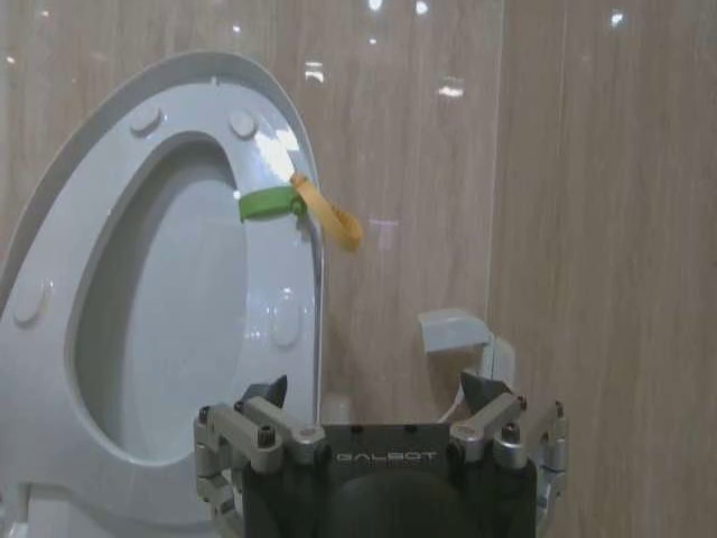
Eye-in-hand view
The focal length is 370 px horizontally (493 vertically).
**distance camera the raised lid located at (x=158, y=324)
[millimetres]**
I'd say 457 mm.

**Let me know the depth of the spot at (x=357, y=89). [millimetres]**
721 mm, roughly.

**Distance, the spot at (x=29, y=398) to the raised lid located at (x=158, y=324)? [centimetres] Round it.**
13 cm

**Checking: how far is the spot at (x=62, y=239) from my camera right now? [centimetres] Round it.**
Approximately 43 cm.

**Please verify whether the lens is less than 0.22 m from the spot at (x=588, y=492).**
No

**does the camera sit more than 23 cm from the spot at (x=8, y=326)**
Yes

